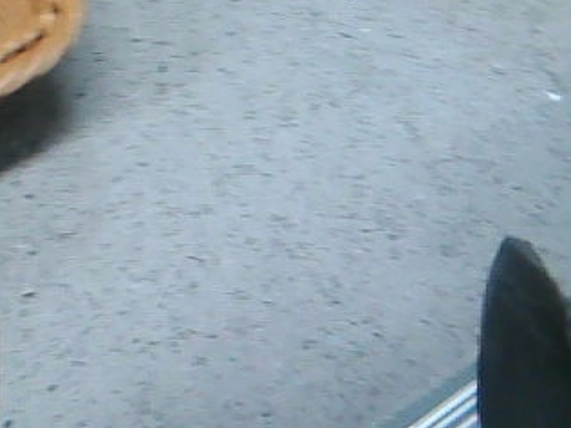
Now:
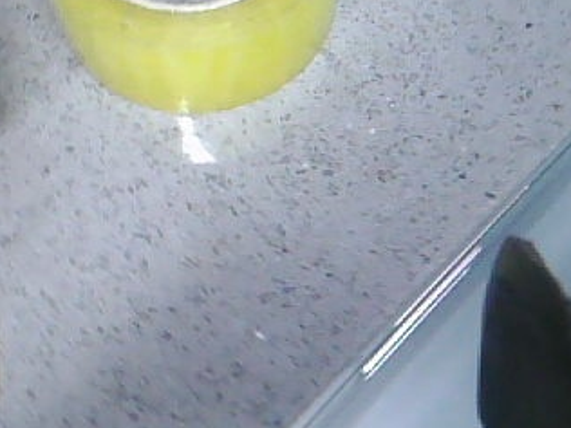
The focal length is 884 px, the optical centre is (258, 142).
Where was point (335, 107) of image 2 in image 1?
[408, 177]
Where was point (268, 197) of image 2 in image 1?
[327, 248]
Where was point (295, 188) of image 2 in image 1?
[357, 245]
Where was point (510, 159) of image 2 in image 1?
out of view
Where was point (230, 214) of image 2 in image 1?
[287, 256]
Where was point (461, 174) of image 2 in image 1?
hidden
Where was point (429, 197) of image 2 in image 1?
hidden
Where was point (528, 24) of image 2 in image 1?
out of view
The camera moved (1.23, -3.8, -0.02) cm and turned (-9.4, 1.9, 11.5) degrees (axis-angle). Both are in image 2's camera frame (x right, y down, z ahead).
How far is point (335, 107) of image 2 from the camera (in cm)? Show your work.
Match in image 1: (408, 177)
Lens distortion: small
With the camera's turn undone = (408, 177) rotated by (9.4, -1.9, -11.5) degrees = (369, 5)
Shift in y = 5 - 107 = -102 px
Pixels from centre = 5 - 142 = -137 px
Depth = (focal length × move down - pixels from centre × move ahead) / shift = (884 × (-3.8) - (-137) × (-0.02)) / (-102) = (-3359.2 - 2.74) / (-102) = -3361.94 / (-102) = 33.0 cm
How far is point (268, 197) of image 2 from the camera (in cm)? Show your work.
Match in image 1: (327, 248)
Lens distortion: small
With the camera's turn undone = (327, 248) rotated by (9.4, -1.9, -11.5) degrees = (303, 90)
Shift in y = 90 - 197 = -107 px
Pixels from centre = 90 - 142 = -52 px
Depth = (focal length × move down - pixels from centre × move ahead) / shift = (884 × (-3.8) - (-52) × (-0.02)) / (-107) = (-3359.2 - 1.04) / (-107) = -3360.24 / (-107) = 31.4 cm
